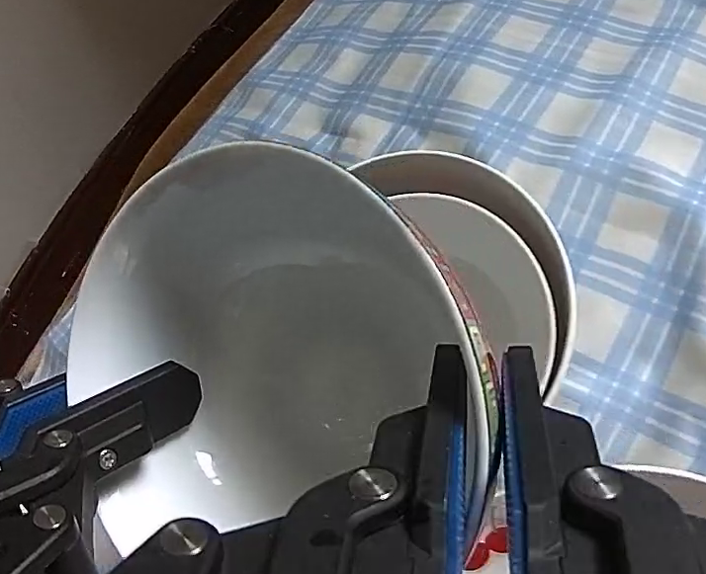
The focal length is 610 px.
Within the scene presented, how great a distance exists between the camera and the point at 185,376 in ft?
0.535

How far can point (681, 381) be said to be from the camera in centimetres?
23.0

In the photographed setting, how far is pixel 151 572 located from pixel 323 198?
88 mm

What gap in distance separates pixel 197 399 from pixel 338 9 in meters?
0.387

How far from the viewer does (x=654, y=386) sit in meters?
0.236

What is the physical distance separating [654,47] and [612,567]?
31.7 cm

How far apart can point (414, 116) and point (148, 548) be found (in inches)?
12.31

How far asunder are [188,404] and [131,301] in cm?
3.2

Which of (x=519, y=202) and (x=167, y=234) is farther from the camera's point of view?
(x=519, y=202)

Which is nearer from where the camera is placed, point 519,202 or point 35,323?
point 519,202

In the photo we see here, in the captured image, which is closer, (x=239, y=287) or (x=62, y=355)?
(x=239, y=287)

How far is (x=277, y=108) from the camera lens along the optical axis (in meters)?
0.417

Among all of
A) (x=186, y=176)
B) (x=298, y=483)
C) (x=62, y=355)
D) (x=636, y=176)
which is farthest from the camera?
(x=62, y=355)

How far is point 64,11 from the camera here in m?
0.934

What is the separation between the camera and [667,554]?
63 mm

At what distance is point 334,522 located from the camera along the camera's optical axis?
78 mm

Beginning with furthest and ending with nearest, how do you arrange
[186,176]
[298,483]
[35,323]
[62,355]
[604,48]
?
[35,323] → [62,355] → [604,48] → [298,483] → [186,176]

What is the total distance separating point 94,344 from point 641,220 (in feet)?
0.769

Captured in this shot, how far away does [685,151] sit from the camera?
265mm

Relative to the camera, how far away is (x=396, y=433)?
0.101 meters

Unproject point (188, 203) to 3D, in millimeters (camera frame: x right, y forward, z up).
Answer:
(-41, 145, 19)

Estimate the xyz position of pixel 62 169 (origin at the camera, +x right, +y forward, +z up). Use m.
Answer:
(-0.581, 1.092, 0.207)

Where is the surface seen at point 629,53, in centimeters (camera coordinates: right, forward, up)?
(15.5, 30.3, 13.2)
